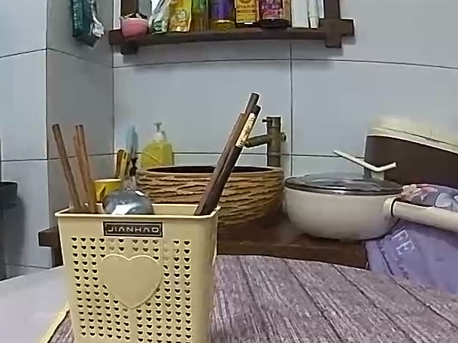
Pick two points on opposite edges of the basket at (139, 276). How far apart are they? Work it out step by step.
Physical size ≈ 13.2 cm
Edges: (68, 287), (213, 293)
Size in the image = √((213 − 68)² + (293 − 287)²) = 145 px
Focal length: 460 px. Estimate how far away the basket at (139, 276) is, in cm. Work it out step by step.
Depth = focal length × physical size ÷ size in the image = 460 × 13.2 ÷ 145 = 41.9 cm
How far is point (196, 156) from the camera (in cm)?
144.7
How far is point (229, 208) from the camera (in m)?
1.042
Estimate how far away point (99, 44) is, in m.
1.371
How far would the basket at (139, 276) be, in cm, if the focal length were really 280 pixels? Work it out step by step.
Depth = focal length × physical size ÷ size in the image = 280 × 13.2 ÷ 145 = 25.5 cm
